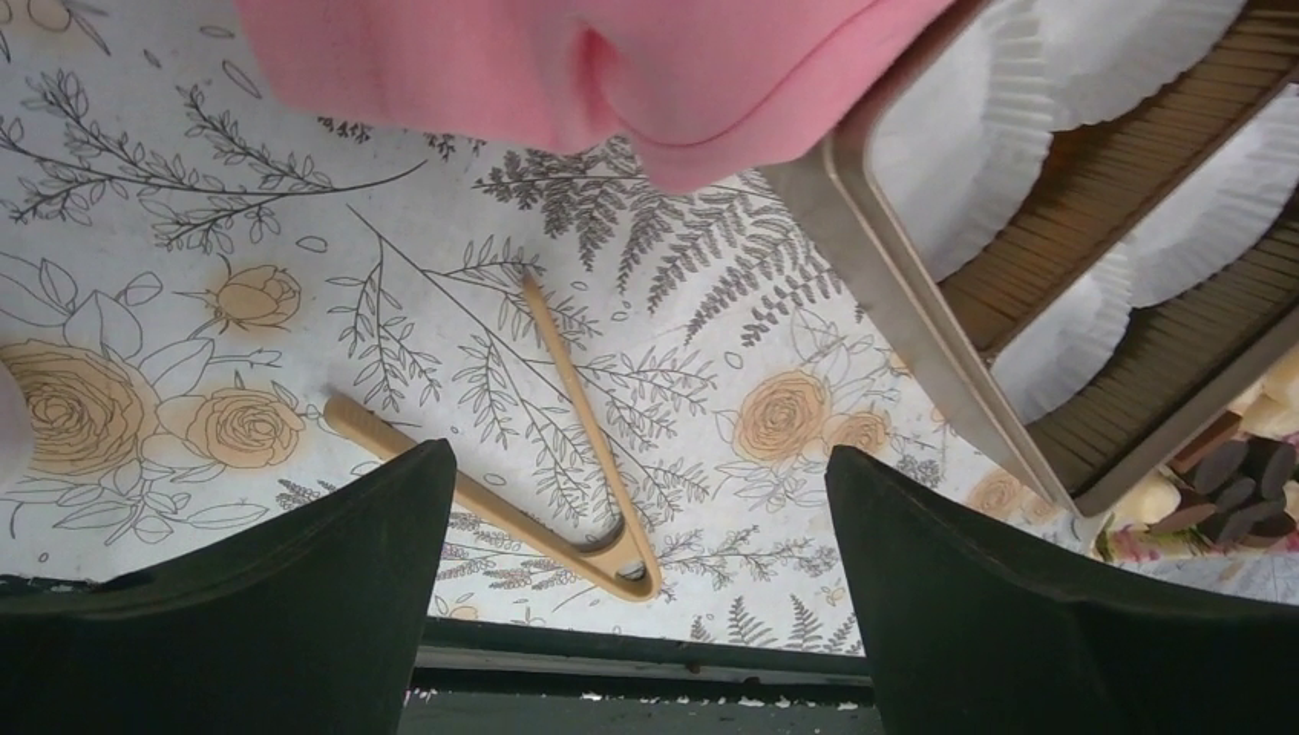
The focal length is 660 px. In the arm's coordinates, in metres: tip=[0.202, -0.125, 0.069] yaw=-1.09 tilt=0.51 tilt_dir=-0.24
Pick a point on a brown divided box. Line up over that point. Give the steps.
Brown divided box: pixel (1206, 340)
Going straight down, the gripper lands at: (571, 341)
Error right in the image ~ 0.235 m
Error up in the image ~ -0.020 m
Image right, in the arm's axes = (cos(yaw), sin(yaw)) = (cos(-1.09), sin(-1.09)) = (0.462, -0.887)
Image up, in the arm's axes = (-sin(yaw), cos(yaw)) = (0.887, 0.462)
Move = error right * image right + error up * image up = 0.235 * (0.462, -0.887) + (-0.020) * (0.887, 0.462) = (0.091, -0.218) m
New position = tip + move = (0.202, -0.125) + (0.091, -0.218) = (0.293, -0.343) m
Distance to move = sqrt(0.091**2 + (-0.218)**2) = 0.236 m
Lined up already (within 0.02 m)? 0.236 >= 0.02, so no
